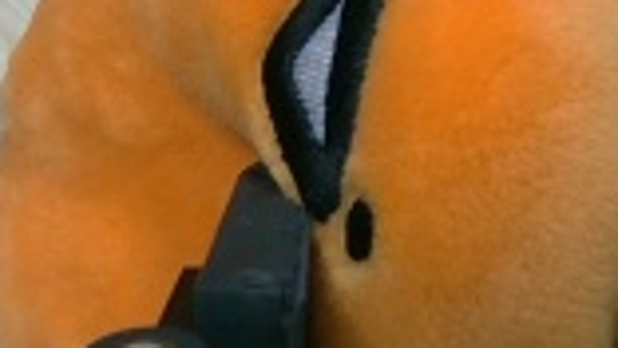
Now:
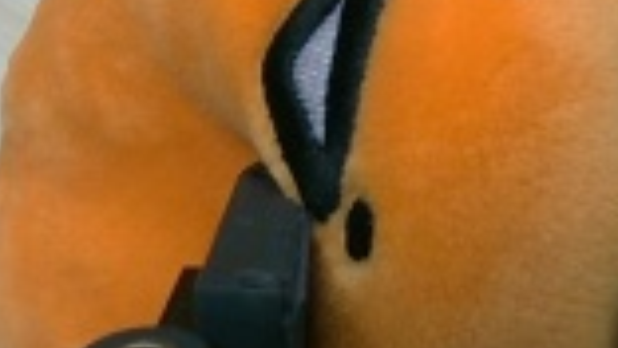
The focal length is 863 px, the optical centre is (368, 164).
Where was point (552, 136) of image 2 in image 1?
moved
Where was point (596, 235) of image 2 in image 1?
moved
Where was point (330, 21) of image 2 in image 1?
moved
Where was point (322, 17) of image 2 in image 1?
moved
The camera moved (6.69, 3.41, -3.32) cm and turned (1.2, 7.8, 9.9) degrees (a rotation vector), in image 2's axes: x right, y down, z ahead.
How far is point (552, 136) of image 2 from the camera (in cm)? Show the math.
Same point in image 1: it moved, so can't triangulate
Depth ≈ 7.5 cm
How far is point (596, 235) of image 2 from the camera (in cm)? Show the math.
Same point in image 1: it moved, so can't triangulate
Depth ≈ 7.5 cm
